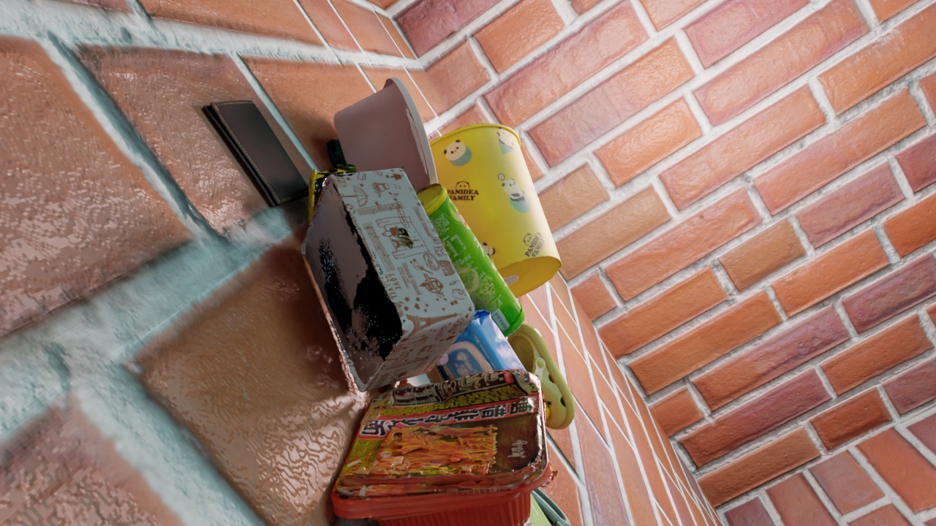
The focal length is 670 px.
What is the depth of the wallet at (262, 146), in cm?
72.1
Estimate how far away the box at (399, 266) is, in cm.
68.7
